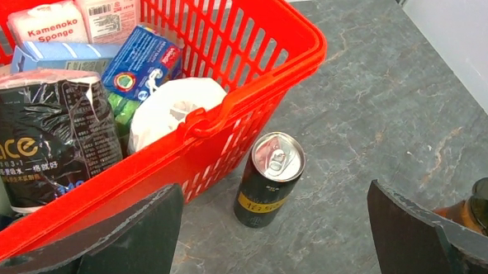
Set the gripper width for the can seen at <275, 165>: how wide is it?
A. 3.6cm
B. 5.1cm
C. 2.5cm
D. 1.7cm
B. 5.1cm
How far does the can seen at <275, 165> sit from the red basket seen at <255, 45>?
A. 3.2cm
B. 25.2cm
C. 6.3cm
D. 12.6cm
D. 12.6cm
